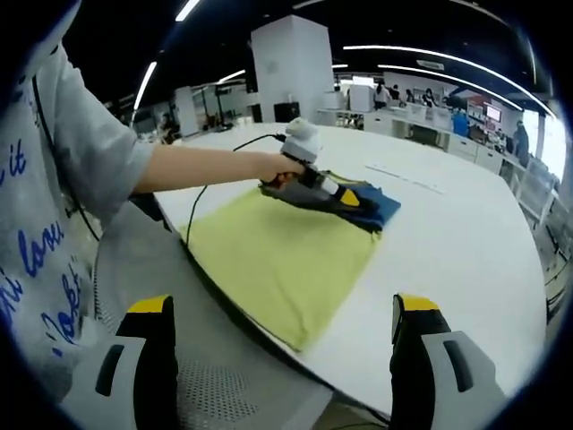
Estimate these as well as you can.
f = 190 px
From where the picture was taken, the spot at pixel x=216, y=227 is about 15.7in away.
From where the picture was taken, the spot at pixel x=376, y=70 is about 168.9in away.
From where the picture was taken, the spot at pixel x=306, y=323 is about 8.4in away.
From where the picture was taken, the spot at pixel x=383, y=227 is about 13.5in away.
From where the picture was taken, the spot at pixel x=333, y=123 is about 124.2in away.
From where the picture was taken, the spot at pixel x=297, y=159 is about 12.9in away.
